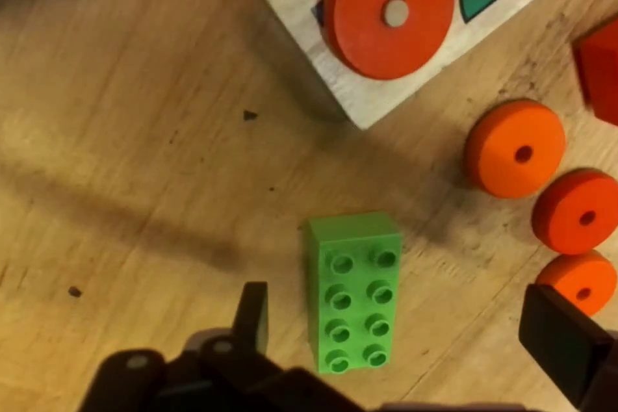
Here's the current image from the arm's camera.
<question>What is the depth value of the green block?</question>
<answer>About 7 inches</answer>
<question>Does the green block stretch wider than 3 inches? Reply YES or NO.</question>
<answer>NO</answer>
